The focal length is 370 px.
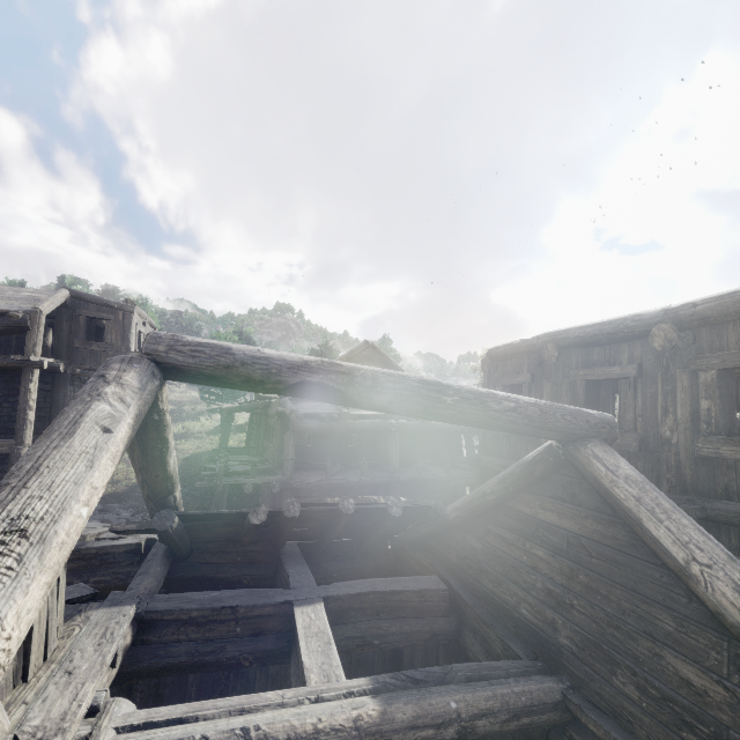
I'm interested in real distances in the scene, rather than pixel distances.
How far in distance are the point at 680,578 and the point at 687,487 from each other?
3187 mm

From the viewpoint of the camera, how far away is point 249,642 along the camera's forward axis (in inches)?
189

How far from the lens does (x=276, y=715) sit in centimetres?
314

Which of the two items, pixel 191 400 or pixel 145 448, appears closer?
pixel 145 448

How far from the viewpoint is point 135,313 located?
15.8 metres

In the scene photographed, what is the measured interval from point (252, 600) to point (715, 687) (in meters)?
4.73

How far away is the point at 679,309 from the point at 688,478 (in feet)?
8.34

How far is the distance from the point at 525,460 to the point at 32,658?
17.7 ft

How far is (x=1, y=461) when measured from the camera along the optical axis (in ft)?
44.2

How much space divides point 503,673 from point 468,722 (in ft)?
2.45

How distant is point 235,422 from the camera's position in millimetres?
41062

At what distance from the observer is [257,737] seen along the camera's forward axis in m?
2.97

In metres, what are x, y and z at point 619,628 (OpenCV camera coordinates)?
(2.35, 2.44, 3.49)

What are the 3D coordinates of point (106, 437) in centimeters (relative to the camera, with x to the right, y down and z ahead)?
(-170, 44, 239)

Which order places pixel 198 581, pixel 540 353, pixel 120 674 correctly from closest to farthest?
pixel 120 674, pixel 198 581, pixel 540 353

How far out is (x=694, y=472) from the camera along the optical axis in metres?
5.34

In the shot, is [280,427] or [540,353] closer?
[540,353]

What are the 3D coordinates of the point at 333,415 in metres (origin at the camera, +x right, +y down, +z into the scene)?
(-1.54, 1.93, 15.65)

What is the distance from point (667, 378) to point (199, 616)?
7501 millimetres

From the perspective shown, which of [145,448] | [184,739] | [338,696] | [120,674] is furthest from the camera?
[120,674]

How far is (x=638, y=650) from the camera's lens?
130 inches

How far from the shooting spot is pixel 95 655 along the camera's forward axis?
11.6 feet

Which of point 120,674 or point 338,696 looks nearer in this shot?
point 338,696
